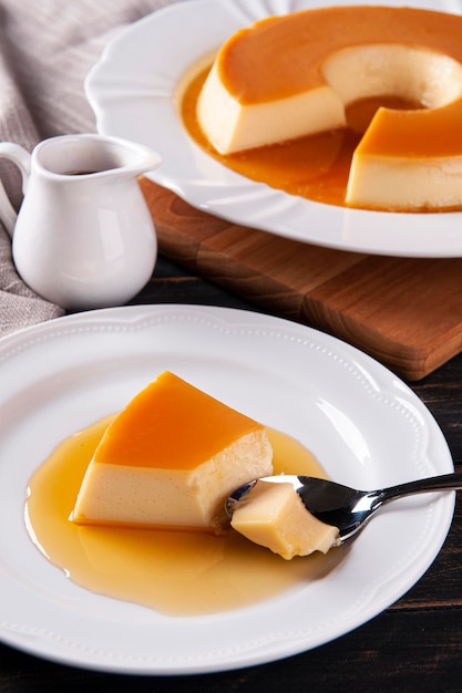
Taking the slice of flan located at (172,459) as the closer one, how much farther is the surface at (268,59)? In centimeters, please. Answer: 26.9
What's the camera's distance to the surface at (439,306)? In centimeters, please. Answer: 74.4
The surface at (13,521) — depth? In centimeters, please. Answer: 60.5
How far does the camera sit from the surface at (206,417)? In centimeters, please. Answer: 61.8
